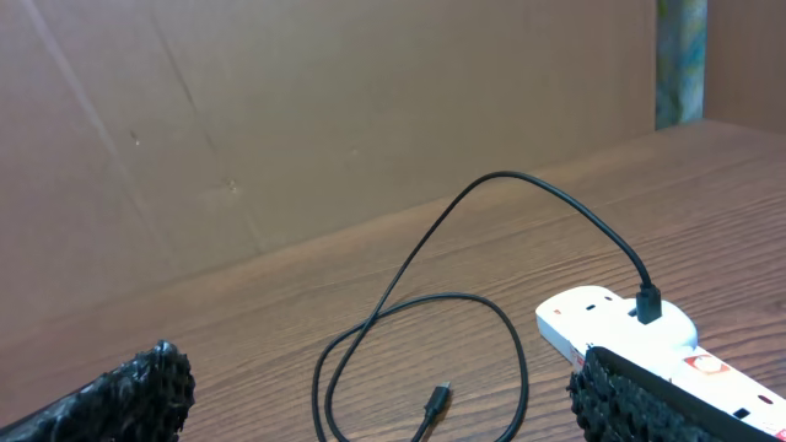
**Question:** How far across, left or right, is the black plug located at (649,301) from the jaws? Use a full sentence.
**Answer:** The TCP must translate sideways to align with the black plug located at (649,301), by 15.6 cm right.

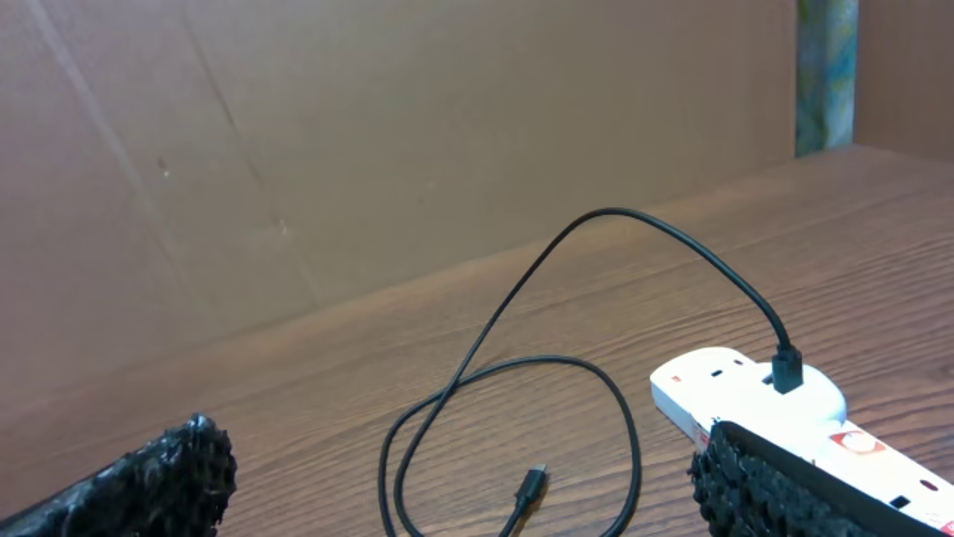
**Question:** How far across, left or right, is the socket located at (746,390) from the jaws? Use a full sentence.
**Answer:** The TCP must translate sideways to align with the socket located at (746,390), by 14.5 cm right.

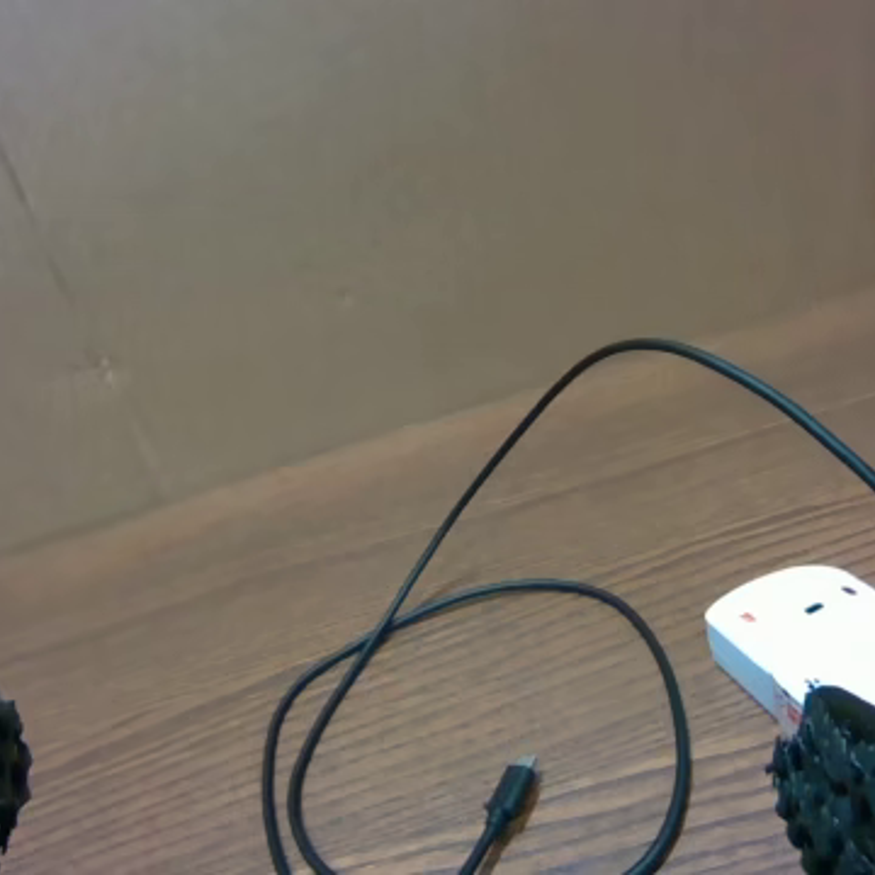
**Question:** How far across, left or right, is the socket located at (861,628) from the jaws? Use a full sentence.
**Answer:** The TCP must translate sideways to align with the socket located at (861,628), by 14.7 cm right.

